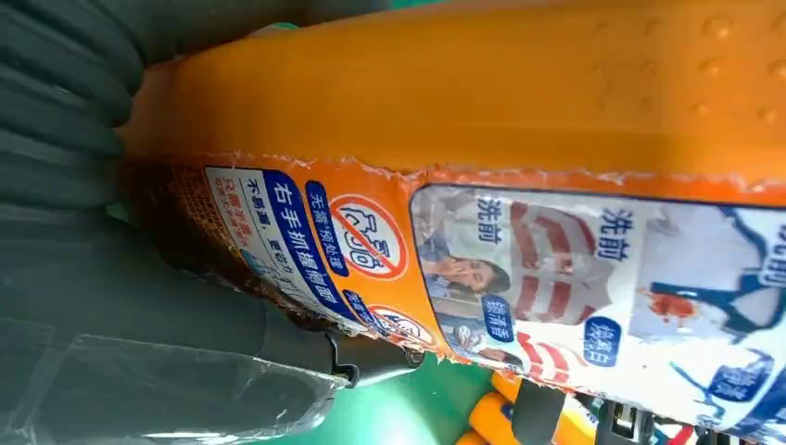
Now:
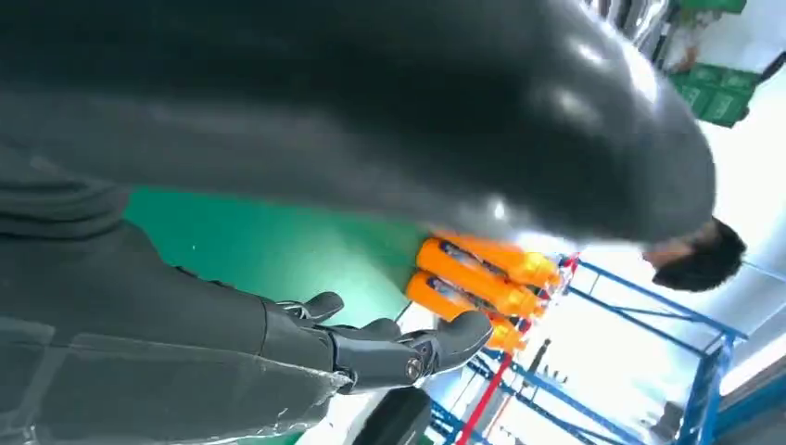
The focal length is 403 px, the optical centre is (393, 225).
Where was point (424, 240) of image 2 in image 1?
[483, 395]
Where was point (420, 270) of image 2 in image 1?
[471, 431]
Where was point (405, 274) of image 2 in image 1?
[454, 436]
